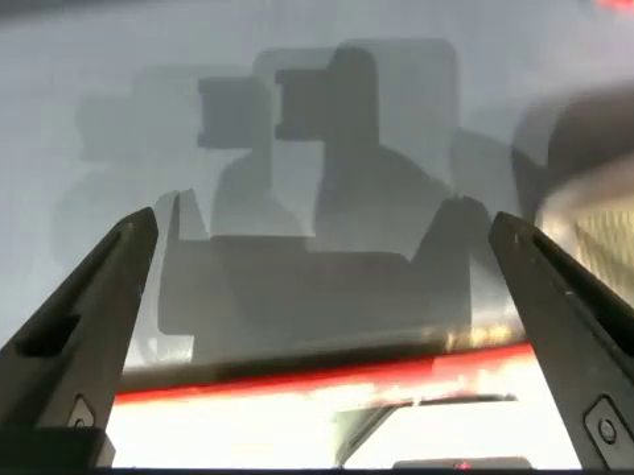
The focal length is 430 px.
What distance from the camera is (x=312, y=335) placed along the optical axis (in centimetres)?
14.2

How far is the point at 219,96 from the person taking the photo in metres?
0.150

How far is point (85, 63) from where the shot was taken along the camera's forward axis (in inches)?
5.97

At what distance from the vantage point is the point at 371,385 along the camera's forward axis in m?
0.144

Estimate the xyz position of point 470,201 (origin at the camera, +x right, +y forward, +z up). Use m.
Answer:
(0.052, 0.147, 0.012)

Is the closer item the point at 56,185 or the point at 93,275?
the point at 93,275

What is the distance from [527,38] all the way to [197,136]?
0.120 metres

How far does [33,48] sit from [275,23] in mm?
90

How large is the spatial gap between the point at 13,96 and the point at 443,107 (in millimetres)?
154

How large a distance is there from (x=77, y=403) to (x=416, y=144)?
124mm

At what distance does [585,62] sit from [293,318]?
13.4cm

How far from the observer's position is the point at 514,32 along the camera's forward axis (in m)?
0.154

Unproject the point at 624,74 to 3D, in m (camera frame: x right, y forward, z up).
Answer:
(0.105, 0.153, 0.056)

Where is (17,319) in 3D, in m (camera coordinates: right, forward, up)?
(-0.102, 0.140, -0.028)

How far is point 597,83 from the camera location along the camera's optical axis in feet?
0.500

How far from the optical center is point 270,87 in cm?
15.1

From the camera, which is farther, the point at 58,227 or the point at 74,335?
the point at 58,227

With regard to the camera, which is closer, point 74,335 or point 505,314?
point 74,335

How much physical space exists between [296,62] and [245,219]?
59 mm

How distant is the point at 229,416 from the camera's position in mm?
149

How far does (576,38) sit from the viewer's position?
0.154 meters
